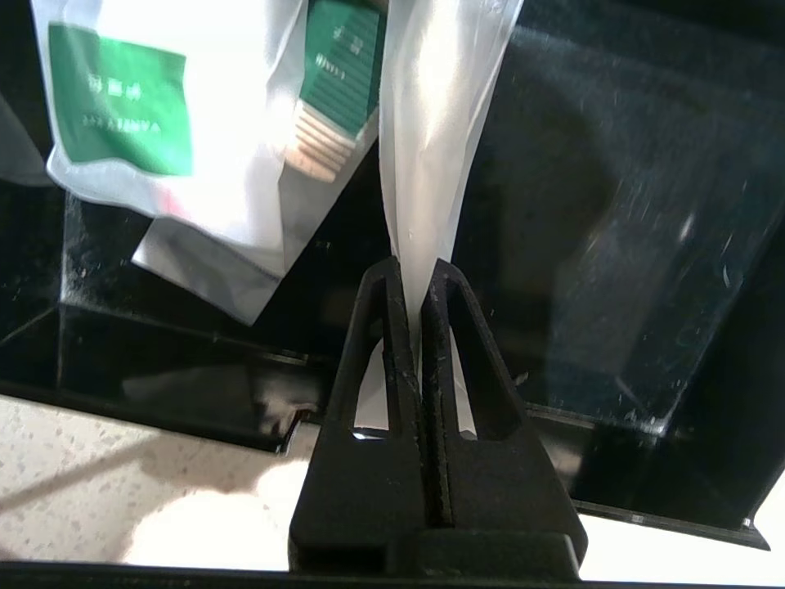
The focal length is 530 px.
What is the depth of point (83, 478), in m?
0.20
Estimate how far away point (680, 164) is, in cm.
14.6
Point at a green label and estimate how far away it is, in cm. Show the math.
Location: (122, 113)
Opposite edges: (54, 99), (184, 99)
Span in pixels = 184 − 54 = 130 px
True span ≈ 2.6 cm
Depth = focal length × true span / span in pixels = 530 × 2.6 / 130 = 10.6 cm
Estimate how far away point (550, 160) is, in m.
0.15
